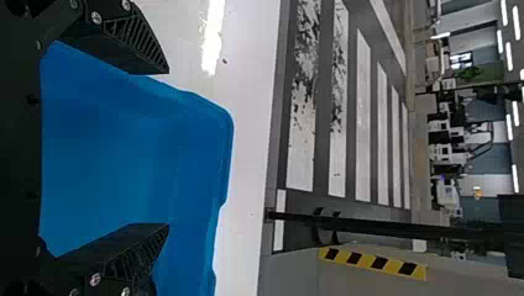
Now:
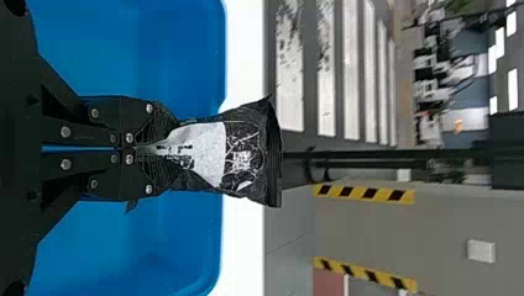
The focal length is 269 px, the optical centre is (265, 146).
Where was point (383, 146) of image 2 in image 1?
[397, 208]
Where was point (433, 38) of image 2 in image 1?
[445, 105]
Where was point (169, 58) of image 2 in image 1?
[183, 160]
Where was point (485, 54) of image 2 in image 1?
[502, 122]
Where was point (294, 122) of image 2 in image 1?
[304, 181]
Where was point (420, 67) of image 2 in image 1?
[435, 130]
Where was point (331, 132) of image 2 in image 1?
[342, 193]
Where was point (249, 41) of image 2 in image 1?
[256, 133]
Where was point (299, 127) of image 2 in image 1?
[309, 187]
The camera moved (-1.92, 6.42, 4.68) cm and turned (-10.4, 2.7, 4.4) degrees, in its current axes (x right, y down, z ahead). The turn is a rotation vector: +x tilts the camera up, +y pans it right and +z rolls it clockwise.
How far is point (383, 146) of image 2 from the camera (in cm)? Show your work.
Match in image 1: (397, 208)
Lens distortion: small
With the camera's turn undone = (397, 208) rotated by (10.4, -2.7, -4.4) degrees = (381, 148)
Parallax in x = 381 - 383 = -2 px, too small to triangulate
Depth by eye ~ 483.8 cm
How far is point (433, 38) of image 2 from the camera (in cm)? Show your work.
Match in image 1: (445, 105)
Lens distortion: small
With the camera's turn undone = (445, 105) rotated by (10.4, -2.7, -4.4) degrees = (430, 41)
Parallax in x = 430 - 433 = -3 px, too small to triangulate
Depth by eye ~ 626.3 cm
